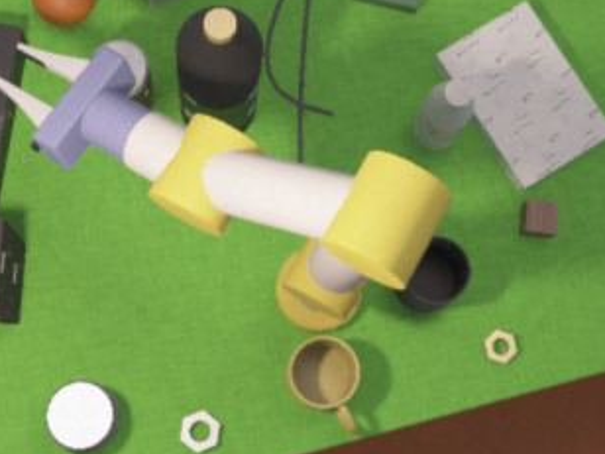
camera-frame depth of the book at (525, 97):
5.2ft
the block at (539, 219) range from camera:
5.1ft
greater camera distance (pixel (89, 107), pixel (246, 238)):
pixel (246, 238)
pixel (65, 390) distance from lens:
4.7ft
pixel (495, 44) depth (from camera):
5.2ft
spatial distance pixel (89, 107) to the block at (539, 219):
1.9ft
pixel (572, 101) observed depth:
5.2ft
